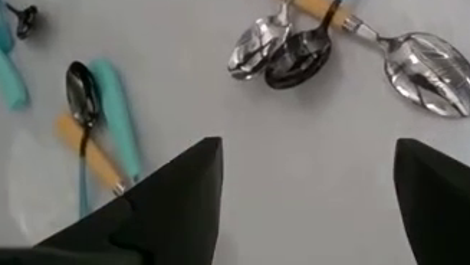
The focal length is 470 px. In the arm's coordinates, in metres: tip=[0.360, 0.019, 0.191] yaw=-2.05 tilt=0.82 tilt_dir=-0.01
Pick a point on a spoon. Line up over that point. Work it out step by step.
Spoon: at (298, 61)
Spot straight below the gripper: (428, 213)
Offset right in the image ≈ -0.065 m
Offset up in the image ≈ 0.094 m
Image right, in the arm's axes = (cos(yaw), sin(yaw)) = (cos(-2.05), sin(-2.05)) = (-0.461, -0.887)
Image up, in the arm's axes = (-sin(yaw), cos(yaw)) = (0.887, -0.461)
Move = offset right · image right + offset up · image up = -0.065 · (-0.461, -0.887) + 0.094 · (0.887, -0.461) = (0.113, 0.014) m
Goal = tip + move = (0.360, 0.019) + (0.113, 0.014) = (0.473, 0.033) m
Distance to move = √(0.113² + 0.014²) = 0.114 m
Already lined up (within 0.02 m)? 0.114 ≥ 0.02, so no
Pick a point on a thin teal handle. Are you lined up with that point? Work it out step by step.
Thin teal handle: at (7, 77)
Spot straight below the gripper: (428, 213)
Offset right in the image ≈ -0.359 m
Offset up in the image ≈ 0.131 m
Image right, in the arm's axes = (cos(yaw), sin(yaw)) = (cos(-2.05), sin(-2.05)) = (-0.461, -0.887)
Image up, in the arm's axes = (-sin(yaw), cos(yaw)) = (0.887, -0.461)
Move = offset right · image right + offset up · image up = -0.359 · (-0.461, -0.887) + 0.131 · (0.887, -0.461) = (0.282, 0.258) m
Goal = tip + move = (0.360, 0.019) + (0.282, 0.258) = (0.642, 0.277) m
Distance to move = √(0.282² + 0.258²) = 0.382 m
Lined up (within 0.02 m)? 0.382 ≥ 0.02, so no
